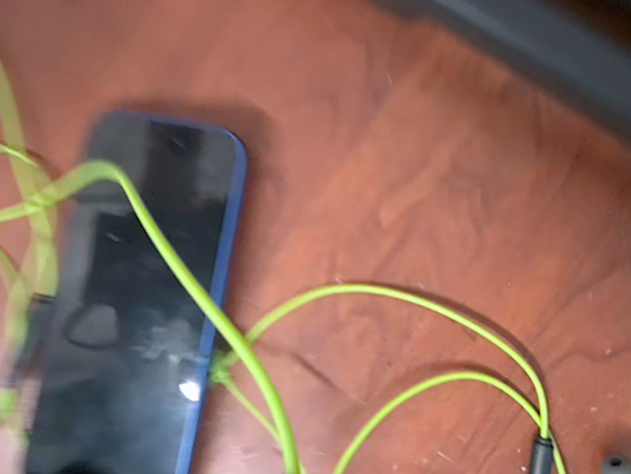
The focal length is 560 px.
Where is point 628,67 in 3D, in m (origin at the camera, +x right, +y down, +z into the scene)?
(0.090, -0.046, 0.163)

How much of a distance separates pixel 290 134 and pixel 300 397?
0.311ft

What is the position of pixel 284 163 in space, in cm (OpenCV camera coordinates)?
(-1.3, -2.7, 21.9)

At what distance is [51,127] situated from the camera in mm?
227

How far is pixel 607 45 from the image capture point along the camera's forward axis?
0.536 feet

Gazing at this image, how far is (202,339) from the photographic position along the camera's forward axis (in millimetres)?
208

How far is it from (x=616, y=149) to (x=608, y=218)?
0.078 feet

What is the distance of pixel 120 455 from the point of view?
0.697 feet

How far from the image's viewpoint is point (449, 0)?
0.550ft

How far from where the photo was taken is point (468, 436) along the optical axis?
0.214m

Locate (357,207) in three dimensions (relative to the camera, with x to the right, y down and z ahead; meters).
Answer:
(0.015, -0.011, 0.217)

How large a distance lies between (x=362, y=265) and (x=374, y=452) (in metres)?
0.066

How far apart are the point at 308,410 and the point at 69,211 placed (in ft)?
0.390

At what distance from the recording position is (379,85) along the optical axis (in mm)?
216

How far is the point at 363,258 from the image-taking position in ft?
0.711

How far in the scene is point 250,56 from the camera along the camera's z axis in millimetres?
220

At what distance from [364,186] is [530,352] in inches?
3.29

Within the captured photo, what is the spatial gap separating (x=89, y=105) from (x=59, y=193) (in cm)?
3.6
